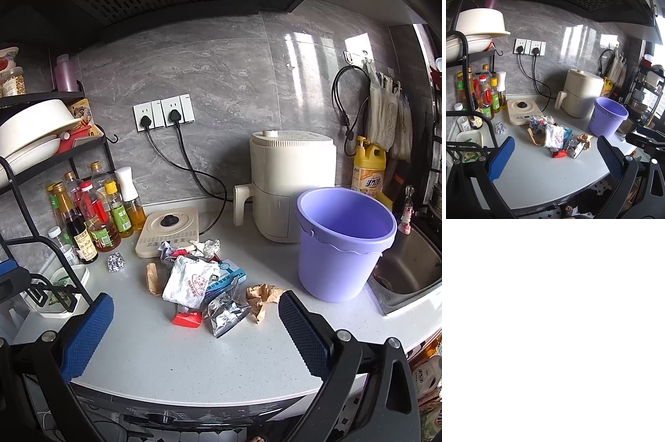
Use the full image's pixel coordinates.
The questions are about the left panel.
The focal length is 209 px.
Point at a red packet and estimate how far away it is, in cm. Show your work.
Position in the image: (187, 319)
Edges: (171, 319), (201, 319)
Size in the image = 201 − 171 = 30 px
Physical size ≈ 5.1 cm
Depth = focal length × physical size / size in the image = 209 × 5.1 / 30 = 35.5 cm
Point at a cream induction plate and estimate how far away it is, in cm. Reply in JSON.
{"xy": [168, 227], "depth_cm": 59.7}
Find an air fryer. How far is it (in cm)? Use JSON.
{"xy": [290, 182], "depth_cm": 39.5}
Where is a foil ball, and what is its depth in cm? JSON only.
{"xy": [116, 261], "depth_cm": 49.6}
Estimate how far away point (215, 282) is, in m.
0.40
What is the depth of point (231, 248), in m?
0.52
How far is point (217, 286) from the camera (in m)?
0.39
